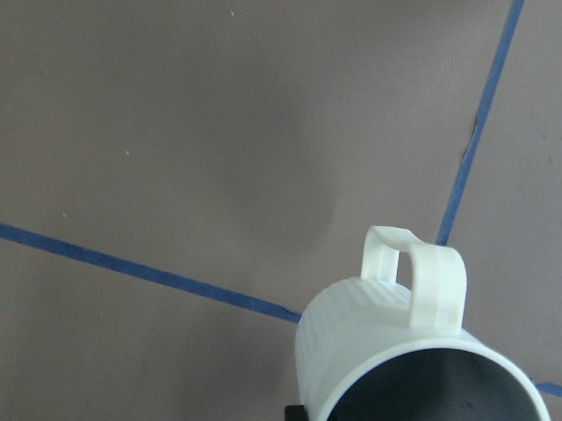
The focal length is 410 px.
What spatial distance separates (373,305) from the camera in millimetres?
163

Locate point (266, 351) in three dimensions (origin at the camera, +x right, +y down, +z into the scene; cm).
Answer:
(-1.1, 10.6, 31.2)

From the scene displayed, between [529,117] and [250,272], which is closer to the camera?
[250,272]

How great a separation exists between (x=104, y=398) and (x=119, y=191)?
15.1 centimetres

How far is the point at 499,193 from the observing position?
333 millimetres

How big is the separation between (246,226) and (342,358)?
0.564 ft

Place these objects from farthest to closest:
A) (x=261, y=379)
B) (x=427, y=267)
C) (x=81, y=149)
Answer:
1. (x=261, y=379)
2. (x=81, y=149)
3. (x=427, y=267)

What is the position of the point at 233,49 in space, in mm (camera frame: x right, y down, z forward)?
(-34, -115, 287)

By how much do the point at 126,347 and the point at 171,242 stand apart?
0.273 ft

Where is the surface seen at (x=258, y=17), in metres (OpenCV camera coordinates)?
(-0.016, -0.138, 0.288)

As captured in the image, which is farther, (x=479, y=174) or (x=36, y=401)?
(x=479, y=174)

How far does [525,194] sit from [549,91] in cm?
8.5

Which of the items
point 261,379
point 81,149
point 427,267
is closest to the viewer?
point 427,267

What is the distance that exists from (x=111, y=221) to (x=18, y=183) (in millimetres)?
64

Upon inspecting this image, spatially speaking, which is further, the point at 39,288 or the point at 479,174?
the point at 479,174

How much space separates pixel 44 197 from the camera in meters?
0.277

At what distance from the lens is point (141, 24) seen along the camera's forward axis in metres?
0.276

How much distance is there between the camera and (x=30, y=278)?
280 millimetres

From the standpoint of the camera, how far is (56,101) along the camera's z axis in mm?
272

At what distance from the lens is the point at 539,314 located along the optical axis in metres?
0.350

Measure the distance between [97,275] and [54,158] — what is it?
0.085 metres

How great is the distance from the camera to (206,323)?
0.303 meters

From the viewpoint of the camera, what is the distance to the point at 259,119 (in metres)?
0.295
